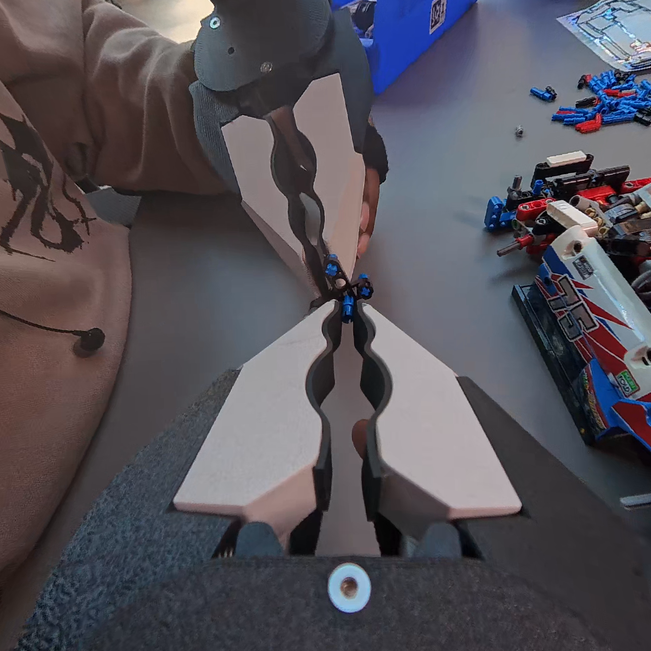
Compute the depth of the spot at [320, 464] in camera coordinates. 7.1 cm
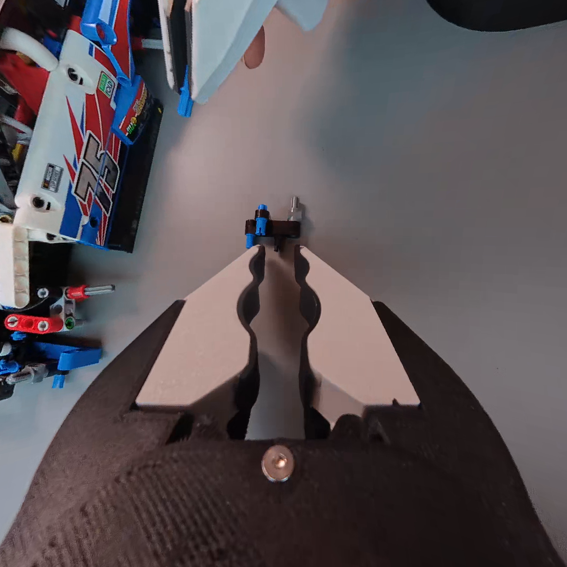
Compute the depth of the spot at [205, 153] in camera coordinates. 16.7 cm
